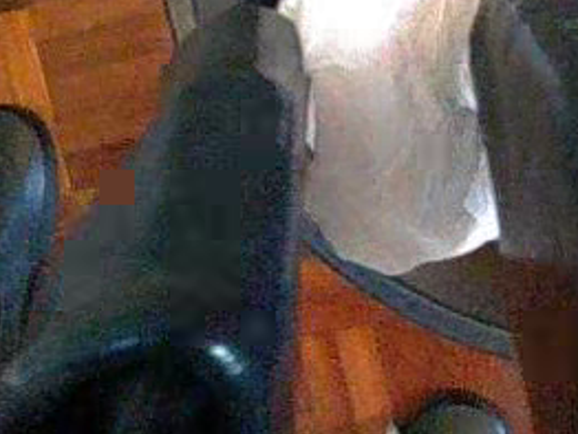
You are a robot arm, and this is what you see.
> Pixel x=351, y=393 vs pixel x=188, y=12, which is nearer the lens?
Pixel x=188, y=12
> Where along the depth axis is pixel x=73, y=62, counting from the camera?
61.0 cm
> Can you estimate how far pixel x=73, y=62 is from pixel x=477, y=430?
36.2 cm
